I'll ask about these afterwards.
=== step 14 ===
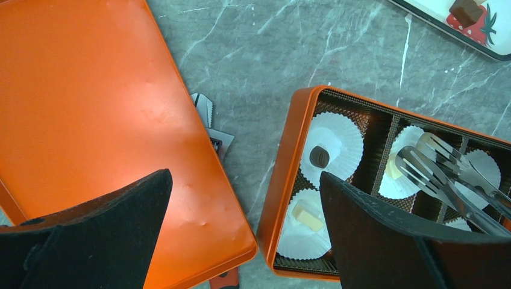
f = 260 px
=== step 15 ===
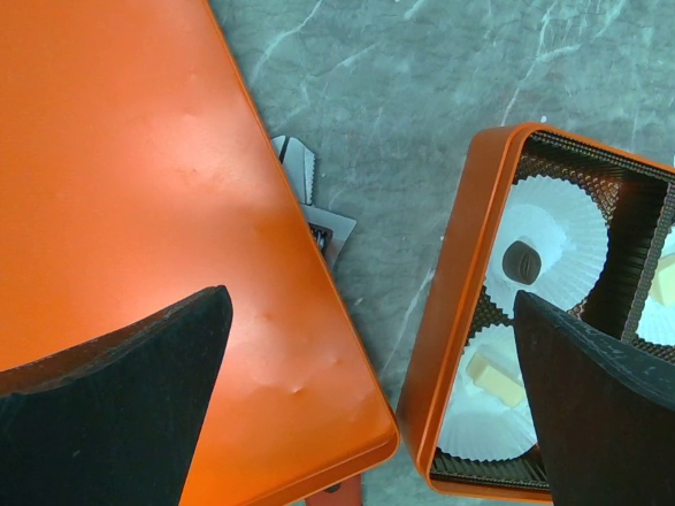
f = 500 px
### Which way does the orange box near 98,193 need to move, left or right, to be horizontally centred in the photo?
right

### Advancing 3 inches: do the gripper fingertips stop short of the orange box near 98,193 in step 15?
yes

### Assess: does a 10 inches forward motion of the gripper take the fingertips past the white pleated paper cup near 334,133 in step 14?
yes

